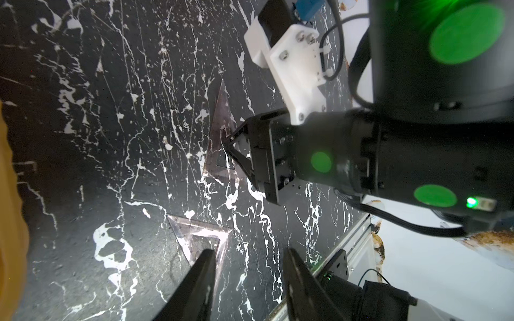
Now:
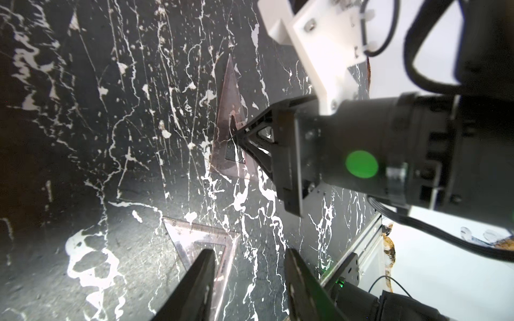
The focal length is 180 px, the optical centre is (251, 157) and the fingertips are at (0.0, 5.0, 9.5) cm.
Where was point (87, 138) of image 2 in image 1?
[109, 152]
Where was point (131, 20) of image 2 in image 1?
[140, 60]
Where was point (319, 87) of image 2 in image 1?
[289, 103]
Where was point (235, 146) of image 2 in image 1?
[226, 155]
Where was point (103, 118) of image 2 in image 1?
[120, 136]
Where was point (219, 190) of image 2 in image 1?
[213, 192]
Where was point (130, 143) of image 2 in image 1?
[140, 155]
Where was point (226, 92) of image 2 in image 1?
[218, 110]
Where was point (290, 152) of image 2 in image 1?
[267, 154]
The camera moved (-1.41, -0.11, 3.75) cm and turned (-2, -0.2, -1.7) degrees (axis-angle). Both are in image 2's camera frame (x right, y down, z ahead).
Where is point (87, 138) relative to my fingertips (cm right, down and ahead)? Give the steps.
Same point in image 1: (109, 152)
Lens distortion: small
Corrected for the turn = (109, 152) rotated by (2, 0.2, 1.7) degrees = (110, 142)
Shift in x = 110 - 87 = 23 px
Pixels from centre = 110 - 251 = -141 px
Depth = (focal length * move right - pixels from centre * move ahead) / shift = (180 * (-1.41) - (-141) * 3.75) / 23 = (-253.8 - (-528.75)) / 23 = 274.95 / 23 = 12.0 cm
Right of the camera = (x - centre x) * depth / focal length = (87 - 251) * 12.0 / 180 = -10.9 cm
Down from the camera = (y - centre y) * depth / focal length = (138 - 157) * 12.0 / 180 = -1.3 cm
Offset = (right, down, depth) - fingertips = (-10.9, -1.3, 12.0) - (0.0, 5.0, 9.5) = (-10.9, -6.3, 2.5) cm
If I closed now, would that point be between the fingertips? no
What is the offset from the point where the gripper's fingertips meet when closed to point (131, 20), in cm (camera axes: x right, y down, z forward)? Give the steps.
Same point in image 1: (140, 60)
Lens distortion: small
Corrected for the turn = (140, 60) rotated by (2, 0.2, 1.7) degrees = (142, 49)
Shift in y = 49 - 20 = 29 px
Pixels from centre = 49 - 157 = -108 px
Depth = (focal length * move down - pixels from centre * move ahead) / shift = (180 * (-0.11) - (-108) * 3.75) / 29 = (-19.8 - (-405)) / 29 = 385.2 / 29 = 13.3 cm
Right of the camera ≈ -8.9 cm
Down from the camera ≈ -9.5 cm
Offset = (right, down, depth) - fingertips = (-8.9, -9.5, 13.3) - (0.0, 5.0, 9.5) = (-8.9, -14.5, 3.8) cm
If I closed now, would that point be between the fingertips? no
